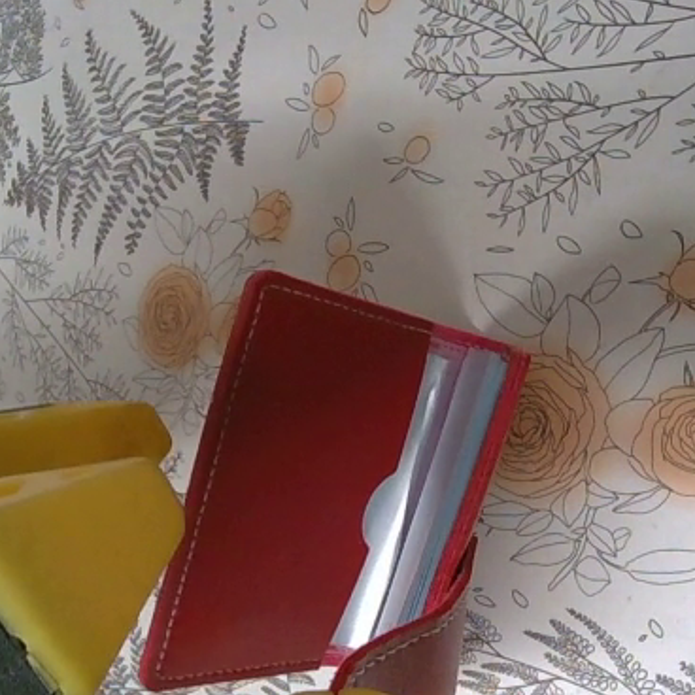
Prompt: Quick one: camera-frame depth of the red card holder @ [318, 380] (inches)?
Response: 6.8 in

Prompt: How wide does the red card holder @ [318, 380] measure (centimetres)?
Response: 7.2 cm

